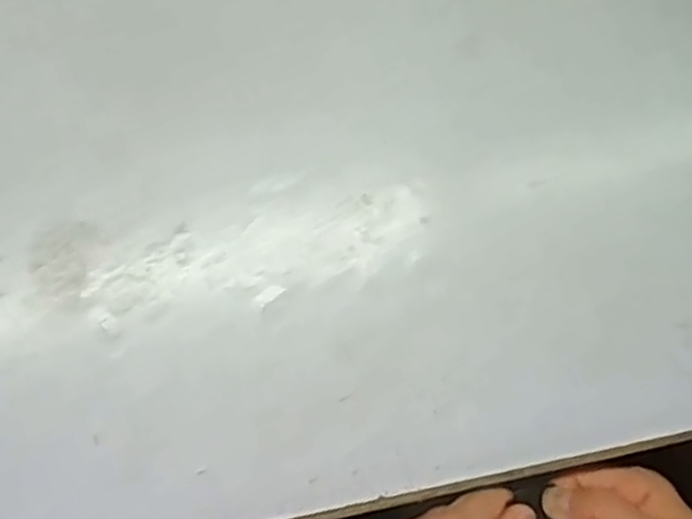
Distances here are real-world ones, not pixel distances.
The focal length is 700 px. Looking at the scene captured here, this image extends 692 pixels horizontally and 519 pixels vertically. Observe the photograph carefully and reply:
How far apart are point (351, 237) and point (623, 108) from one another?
0.595 ft

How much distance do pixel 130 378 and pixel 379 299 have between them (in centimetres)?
13.3

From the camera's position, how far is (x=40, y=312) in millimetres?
379

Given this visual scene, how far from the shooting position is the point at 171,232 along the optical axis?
387 mm

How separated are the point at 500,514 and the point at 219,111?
0.261 metres

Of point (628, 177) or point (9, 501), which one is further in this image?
point (628, 177)

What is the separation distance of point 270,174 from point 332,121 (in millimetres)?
47

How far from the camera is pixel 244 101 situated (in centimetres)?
40.2

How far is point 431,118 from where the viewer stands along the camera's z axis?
1.315 feet

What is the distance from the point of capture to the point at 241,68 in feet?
1.333

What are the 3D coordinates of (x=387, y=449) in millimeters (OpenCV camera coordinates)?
(21, 92, 359)

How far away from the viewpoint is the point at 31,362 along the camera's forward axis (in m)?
0.374

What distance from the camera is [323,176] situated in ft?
1.294

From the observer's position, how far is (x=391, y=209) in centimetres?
38.8

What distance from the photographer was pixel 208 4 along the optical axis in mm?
427

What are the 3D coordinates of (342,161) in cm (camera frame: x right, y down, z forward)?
(-0.2, -5.6, 39.6)

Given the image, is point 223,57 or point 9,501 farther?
point 223,57

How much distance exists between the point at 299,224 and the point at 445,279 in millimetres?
85

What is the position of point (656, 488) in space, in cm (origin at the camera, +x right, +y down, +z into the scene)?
(15.5, 11.3, 35.8)

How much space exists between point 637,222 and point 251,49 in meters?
0.245
